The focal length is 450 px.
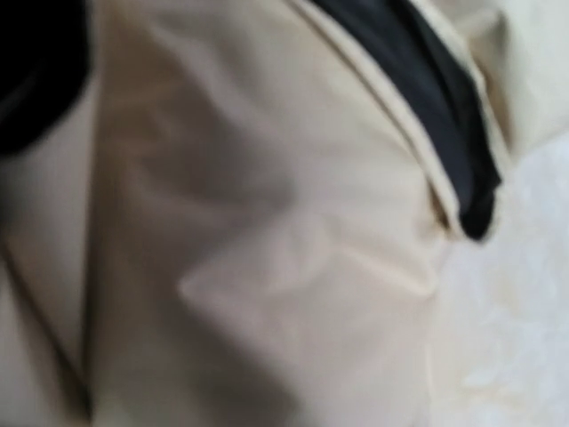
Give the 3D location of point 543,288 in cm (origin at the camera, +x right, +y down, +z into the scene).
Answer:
(11.8, 3.3, 18.5)

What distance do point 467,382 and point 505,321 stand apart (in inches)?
1.27

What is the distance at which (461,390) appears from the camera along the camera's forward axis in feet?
0.504

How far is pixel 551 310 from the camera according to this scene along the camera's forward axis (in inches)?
7.32

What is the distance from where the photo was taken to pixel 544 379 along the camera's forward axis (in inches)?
7.02

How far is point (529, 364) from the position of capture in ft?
0.571

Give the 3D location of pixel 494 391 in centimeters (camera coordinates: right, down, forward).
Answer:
(8.5, 7.0, 16.2)

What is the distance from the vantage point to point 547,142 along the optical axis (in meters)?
0.202

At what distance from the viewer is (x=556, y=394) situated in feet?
0.596

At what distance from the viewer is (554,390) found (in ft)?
0.594

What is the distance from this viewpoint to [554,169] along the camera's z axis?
20.2cm

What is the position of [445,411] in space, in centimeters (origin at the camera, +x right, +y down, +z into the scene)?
(5.9, 7.0, 14.9)

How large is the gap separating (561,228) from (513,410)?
90mm

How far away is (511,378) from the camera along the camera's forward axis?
6.59 inches
